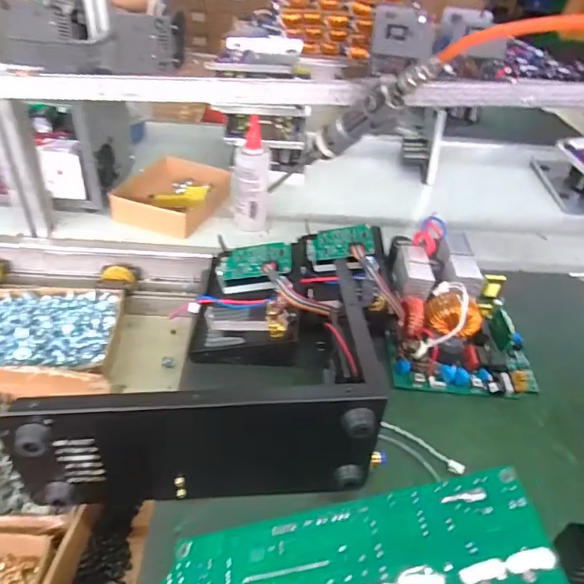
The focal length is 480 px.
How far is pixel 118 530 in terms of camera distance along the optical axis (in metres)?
0.465

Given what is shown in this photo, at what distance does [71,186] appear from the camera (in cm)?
74.8

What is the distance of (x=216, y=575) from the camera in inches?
11.46

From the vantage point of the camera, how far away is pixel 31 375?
555 mm

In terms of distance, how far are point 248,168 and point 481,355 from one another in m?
0.415

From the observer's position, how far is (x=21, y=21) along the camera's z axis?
129.5 cm

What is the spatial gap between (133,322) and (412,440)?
42.6 cm

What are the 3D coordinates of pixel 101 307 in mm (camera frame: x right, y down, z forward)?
(-262, 22, 653)

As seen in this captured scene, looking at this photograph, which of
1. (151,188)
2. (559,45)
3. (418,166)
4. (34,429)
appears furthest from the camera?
(559,45)

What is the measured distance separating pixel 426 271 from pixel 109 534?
0.448 m

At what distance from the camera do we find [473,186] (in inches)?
39.84

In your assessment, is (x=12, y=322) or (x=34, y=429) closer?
(x=34, y=429)

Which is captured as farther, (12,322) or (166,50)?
(166,50)

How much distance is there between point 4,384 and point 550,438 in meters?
0.612

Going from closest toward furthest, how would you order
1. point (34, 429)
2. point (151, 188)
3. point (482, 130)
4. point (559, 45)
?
point (34, 429) → point (151, 188) → point (482, 130) → point (559, 45)

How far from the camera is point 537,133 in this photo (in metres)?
1.311

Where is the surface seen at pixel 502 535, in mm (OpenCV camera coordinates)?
(116, 135, 263)

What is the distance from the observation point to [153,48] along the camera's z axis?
4.406 feet

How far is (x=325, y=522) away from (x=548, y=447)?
1.028 ft

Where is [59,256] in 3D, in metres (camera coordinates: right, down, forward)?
(-0.358, -0.054, 0.733)

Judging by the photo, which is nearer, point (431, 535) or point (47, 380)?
point (431, 535)

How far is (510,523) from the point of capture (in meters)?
0.267

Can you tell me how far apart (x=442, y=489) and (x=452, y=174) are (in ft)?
3.000
